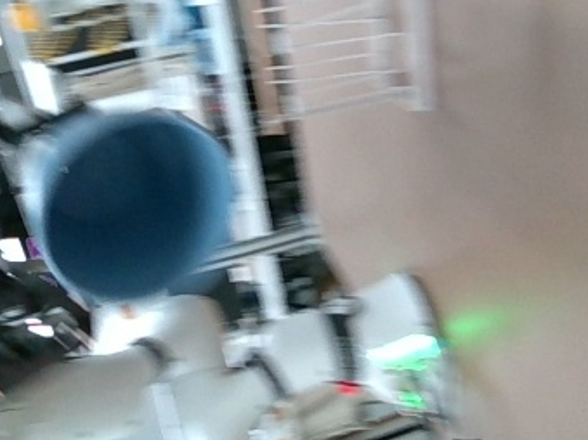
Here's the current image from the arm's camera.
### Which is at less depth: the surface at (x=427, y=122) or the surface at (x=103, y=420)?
The surface at (x=103, y=420).

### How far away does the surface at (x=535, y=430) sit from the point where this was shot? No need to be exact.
76 centimetres.

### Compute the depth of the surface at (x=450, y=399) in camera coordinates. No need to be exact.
103 centimetres.

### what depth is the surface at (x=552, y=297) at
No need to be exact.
64 centimetres.

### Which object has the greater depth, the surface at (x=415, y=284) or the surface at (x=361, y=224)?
The surface at (x=361, y=224).

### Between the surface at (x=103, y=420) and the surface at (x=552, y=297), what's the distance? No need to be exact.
47 centimetres.

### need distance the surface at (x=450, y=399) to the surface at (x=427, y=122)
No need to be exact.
45 centimetres.

